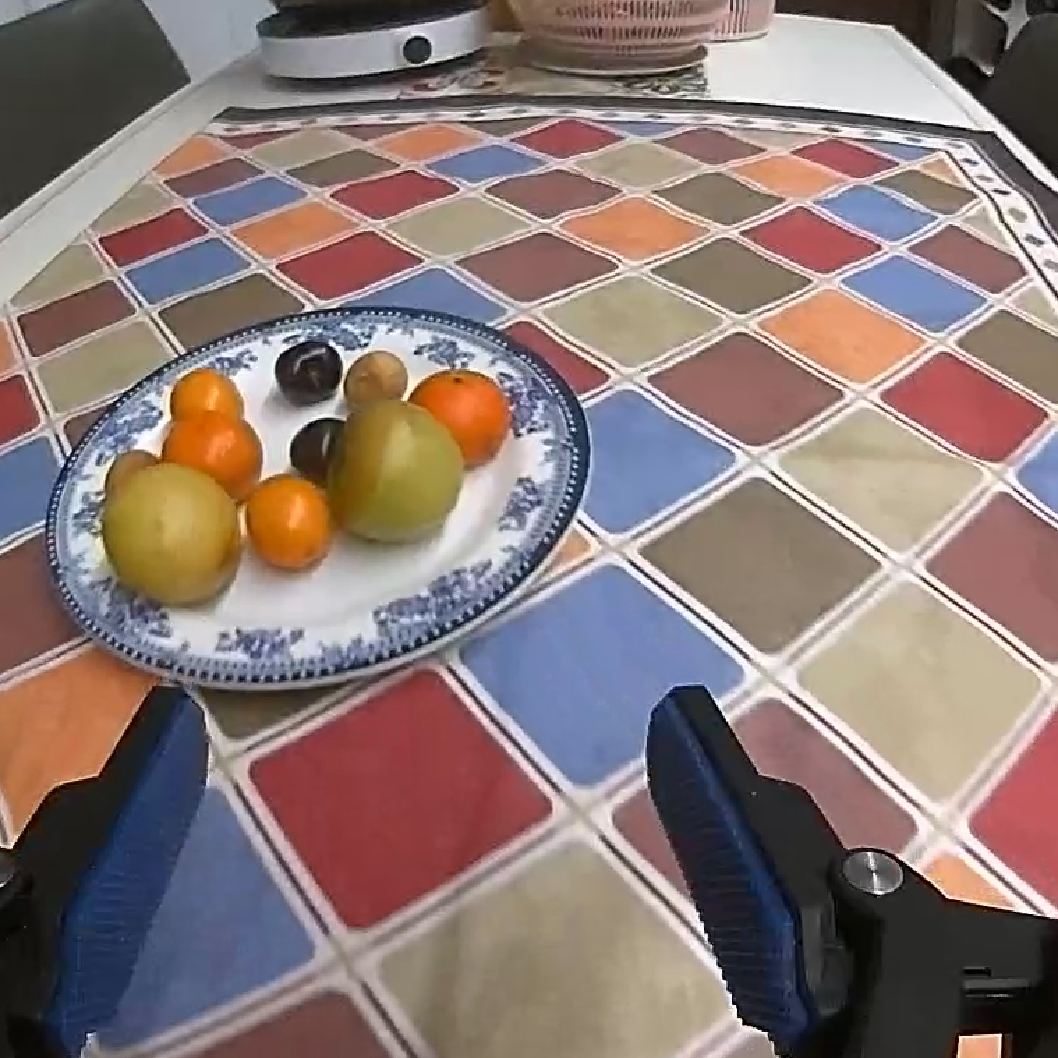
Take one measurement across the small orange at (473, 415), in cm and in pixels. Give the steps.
True size: about 3.7 cm
Edge pixels: (436, 373), (500, 447)
Size in pixels = sqrt((500 - 436)^2 + (447 - 373)^2) = 98 px
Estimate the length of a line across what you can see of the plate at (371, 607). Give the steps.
True size: about 21.4 cm
Edge pixels: (55, 584), (580, 409)
Size in pixels = sqrt((580 - 55)^2 + (584 - 409)^2) = 553 px
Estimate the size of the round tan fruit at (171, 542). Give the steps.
True size: about 4.8 cm
Edge pixels: (171, 463), (171, 605)
Size in pixels = 605 - 463 = 142 px
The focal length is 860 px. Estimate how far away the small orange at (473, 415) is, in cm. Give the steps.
Depth = focal length * true size / size in pixels = 860 * 3.7 / 98 = 32.5 cm
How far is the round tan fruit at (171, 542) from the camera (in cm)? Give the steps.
Depth = focal length * true size / size in pixels = 860 * 4.8 / 142 = 29.1 cm
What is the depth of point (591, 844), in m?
0.22
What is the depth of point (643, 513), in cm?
31.2
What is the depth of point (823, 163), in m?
0.56
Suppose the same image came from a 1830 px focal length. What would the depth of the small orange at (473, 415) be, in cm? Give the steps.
Depth = focal length * true size / size in pixels = 1830 * 3.7 / 98 = 69.1 cm
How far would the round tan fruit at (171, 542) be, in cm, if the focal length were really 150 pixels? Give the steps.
Depth = focal length * true size / size in pixels = 150 * 4.8 / 142 = 5.1 cm
